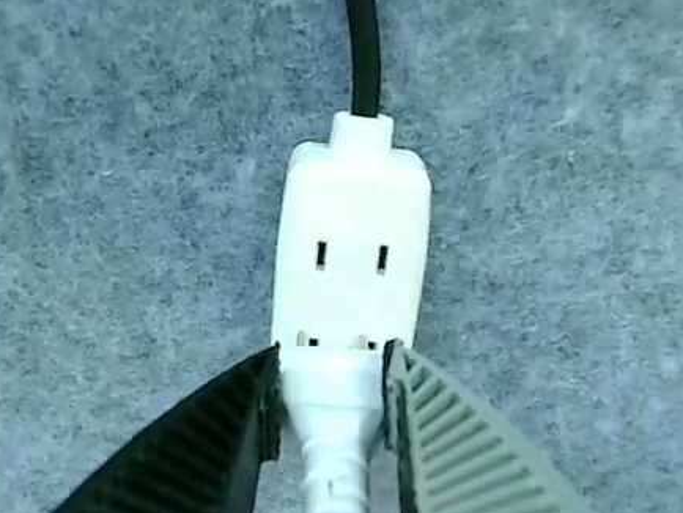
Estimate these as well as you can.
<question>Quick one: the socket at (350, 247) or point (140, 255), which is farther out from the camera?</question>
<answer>point (140, 255)</answer>
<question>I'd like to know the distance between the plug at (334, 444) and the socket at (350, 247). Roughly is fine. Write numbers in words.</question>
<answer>four centimetres</answer>
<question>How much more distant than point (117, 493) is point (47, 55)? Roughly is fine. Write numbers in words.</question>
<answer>five centimetres</answer>
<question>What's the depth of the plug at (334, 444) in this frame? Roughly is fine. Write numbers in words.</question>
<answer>twelve centimetres</answer>
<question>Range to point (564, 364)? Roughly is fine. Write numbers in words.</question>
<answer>seventeen centimetres</answer>
